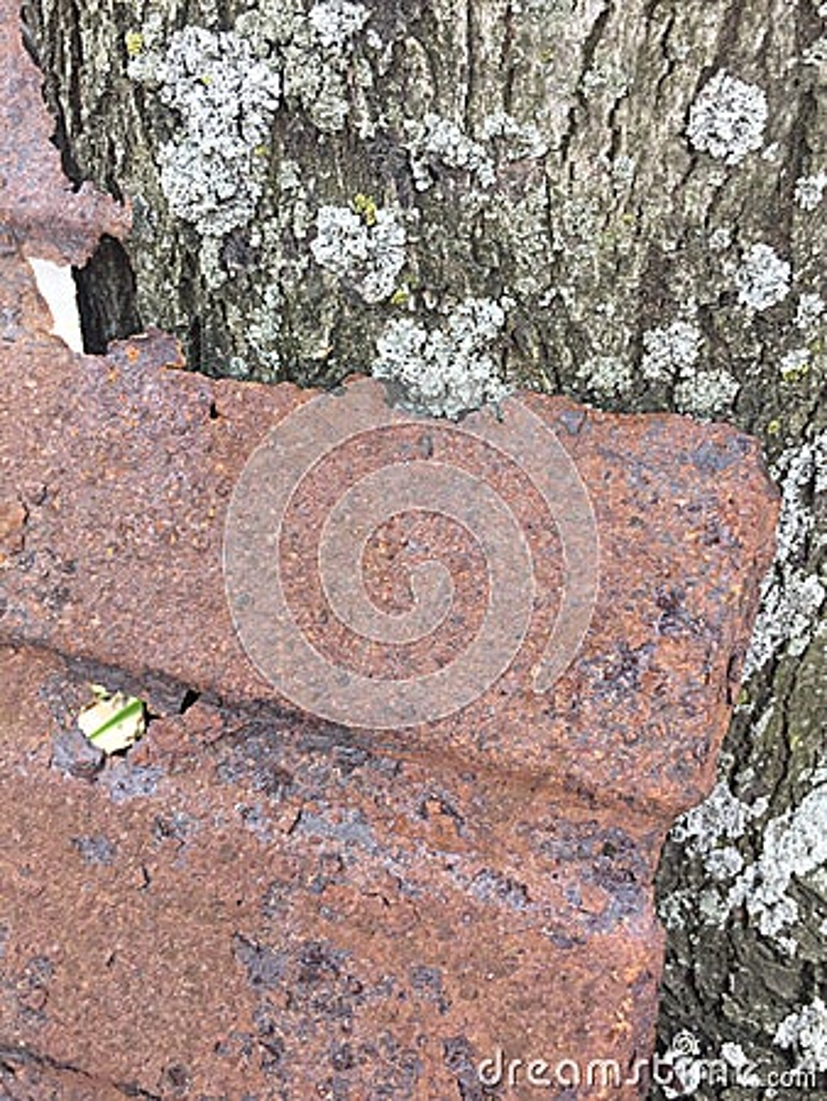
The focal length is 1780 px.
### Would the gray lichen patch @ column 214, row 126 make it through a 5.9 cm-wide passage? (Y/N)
Y.

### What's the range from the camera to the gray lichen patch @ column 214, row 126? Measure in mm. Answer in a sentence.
The distance from the camera to the gray lichen patch @ column 214, row 126 is 410 mm.

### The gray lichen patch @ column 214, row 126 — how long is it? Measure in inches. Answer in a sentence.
The overall length of the gray lichen patch @ column 214, row 126 works out to 1.9 in.

